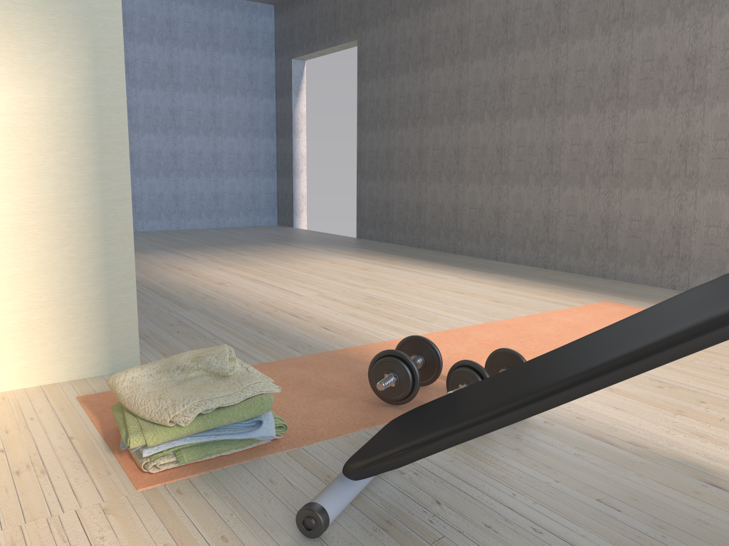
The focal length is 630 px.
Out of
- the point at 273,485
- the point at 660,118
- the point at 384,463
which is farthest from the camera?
the point at 660,118

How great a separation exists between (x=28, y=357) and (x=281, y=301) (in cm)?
157

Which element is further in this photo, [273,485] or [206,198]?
[206,198]

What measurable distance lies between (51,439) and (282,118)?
6.74 m

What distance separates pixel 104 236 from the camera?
2.18 m

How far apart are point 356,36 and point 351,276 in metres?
3.28

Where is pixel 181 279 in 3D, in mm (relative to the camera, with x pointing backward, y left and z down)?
(-4201, 1220, 40)

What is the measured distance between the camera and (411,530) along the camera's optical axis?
1.29 metres

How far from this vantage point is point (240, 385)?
1662 millimetres

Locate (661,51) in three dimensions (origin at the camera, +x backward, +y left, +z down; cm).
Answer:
(-387, -182, -136)

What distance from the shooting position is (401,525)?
4.28ft

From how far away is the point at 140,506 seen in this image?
137 centimetres

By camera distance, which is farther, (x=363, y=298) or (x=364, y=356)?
(x=363, y=298)

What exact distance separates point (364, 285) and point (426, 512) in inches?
107

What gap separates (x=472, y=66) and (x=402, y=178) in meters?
1.30

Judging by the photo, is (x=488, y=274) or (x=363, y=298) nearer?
(x=363, y=298)

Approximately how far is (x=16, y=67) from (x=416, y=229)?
4.33m

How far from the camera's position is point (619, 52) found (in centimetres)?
410

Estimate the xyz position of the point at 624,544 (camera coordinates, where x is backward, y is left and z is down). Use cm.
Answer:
(-124, -51, 54)

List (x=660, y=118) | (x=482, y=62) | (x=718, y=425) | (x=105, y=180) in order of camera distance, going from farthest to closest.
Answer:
(x=482, y=62), (x=660, y=118), (x=105, y=180), (x=718, y=425)

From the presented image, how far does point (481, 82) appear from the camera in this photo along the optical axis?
513cm

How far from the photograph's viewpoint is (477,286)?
4021 millimetres

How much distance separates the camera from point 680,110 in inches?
150
